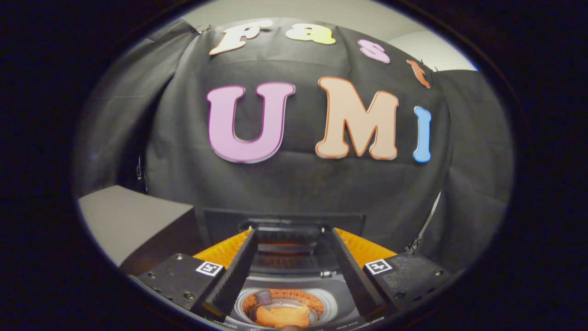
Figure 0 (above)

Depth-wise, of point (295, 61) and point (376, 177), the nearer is point (295, 61).
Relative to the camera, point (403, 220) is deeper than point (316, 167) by 9.0 centimetres.
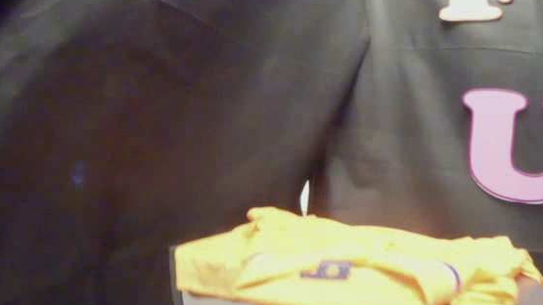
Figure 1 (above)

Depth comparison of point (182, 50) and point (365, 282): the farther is point (182, 50).
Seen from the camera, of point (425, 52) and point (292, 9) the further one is point (425, 52).
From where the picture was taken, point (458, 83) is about 70.3 centimetres away.
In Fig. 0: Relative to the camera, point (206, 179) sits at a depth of 50.3 centimetres.
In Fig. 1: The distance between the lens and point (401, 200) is 74.0 centimetres.
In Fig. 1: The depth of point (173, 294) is 32.3 centimetres.
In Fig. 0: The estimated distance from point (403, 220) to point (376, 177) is 36.0 centimetres.
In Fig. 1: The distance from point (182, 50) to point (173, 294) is 37.3 centimetres.
